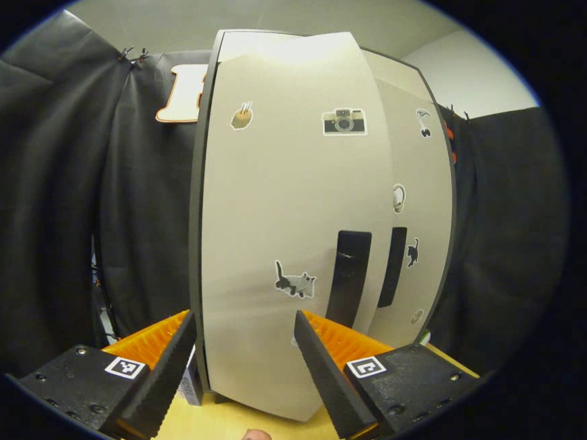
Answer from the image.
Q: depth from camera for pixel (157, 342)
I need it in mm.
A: Around 82 mm
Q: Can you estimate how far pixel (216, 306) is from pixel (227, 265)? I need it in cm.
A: Around 8.2 cm
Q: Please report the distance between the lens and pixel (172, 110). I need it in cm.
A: Around 53.5 cm
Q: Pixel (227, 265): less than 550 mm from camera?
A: Yes
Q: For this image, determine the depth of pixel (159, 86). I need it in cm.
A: Around 51.8 cm
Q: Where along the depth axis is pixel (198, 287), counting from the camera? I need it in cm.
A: Around 28.5 cm
